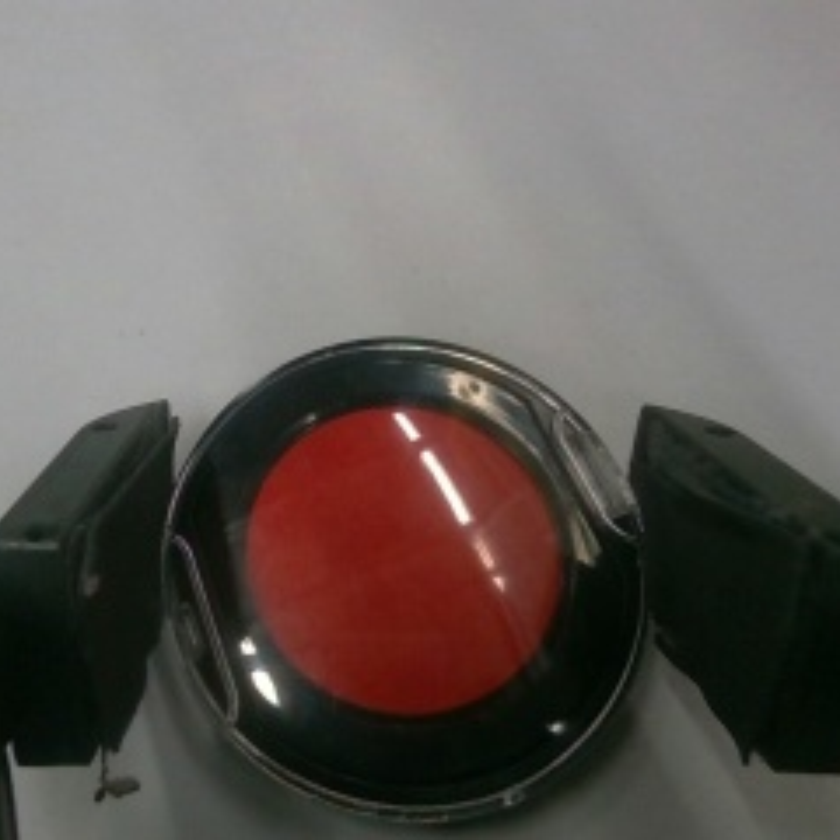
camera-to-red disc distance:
8.3 centimetres
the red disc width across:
3.3 centimetres
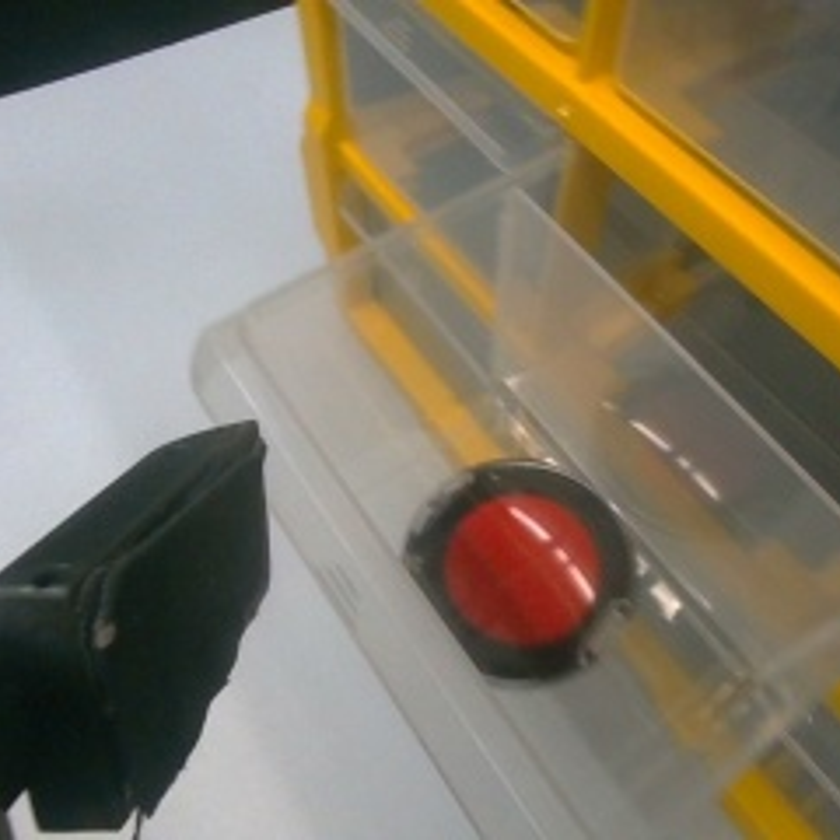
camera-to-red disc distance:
19.8 centimetres
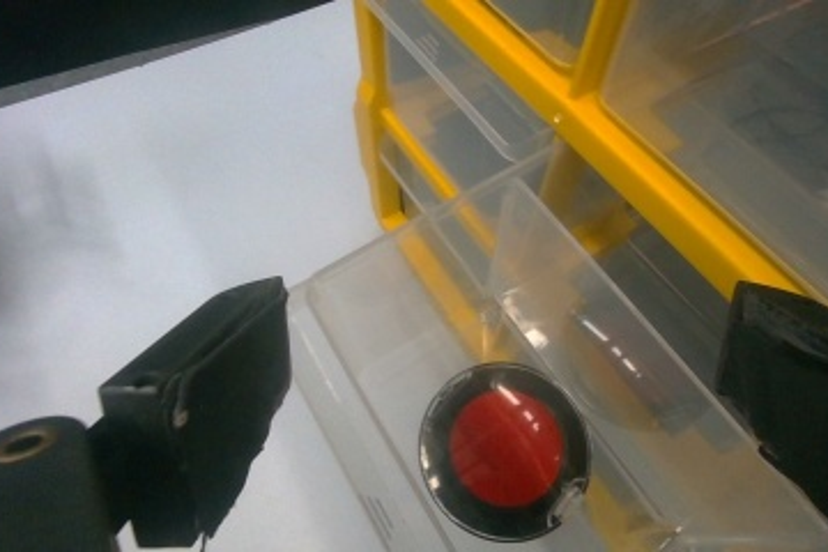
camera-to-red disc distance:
17.9 centimetres
